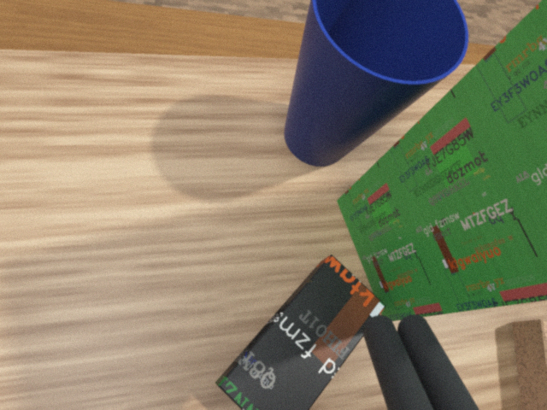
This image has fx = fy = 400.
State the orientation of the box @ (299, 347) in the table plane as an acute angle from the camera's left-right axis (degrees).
About 48°
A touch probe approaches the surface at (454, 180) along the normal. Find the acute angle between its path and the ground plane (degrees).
About 0°
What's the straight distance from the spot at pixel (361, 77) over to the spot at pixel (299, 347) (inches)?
About 4.6 in
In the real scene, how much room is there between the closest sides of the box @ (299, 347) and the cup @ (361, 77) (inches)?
About 2.1 in
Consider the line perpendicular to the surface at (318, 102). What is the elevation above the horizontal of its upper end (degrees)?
About 7°
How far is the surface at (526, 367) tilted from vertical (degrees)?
About 0°
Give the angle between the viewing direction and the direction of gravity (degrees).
About 23°
